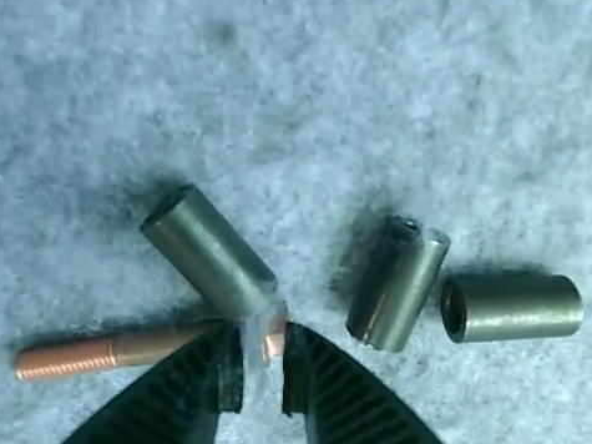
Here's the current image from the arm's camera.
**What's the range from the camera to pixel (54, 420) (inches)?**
The depth is 6.3 inches.

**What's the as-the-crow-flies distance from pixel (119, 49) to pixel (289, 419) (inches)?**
That's roughly 4.6 inches.

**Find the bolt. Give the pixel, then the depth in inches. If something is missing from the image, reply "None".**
(112, 351), 5.9 inches

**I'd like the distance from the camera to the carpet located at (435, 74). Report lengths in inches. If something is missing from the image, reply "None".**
About 5.7 inches.

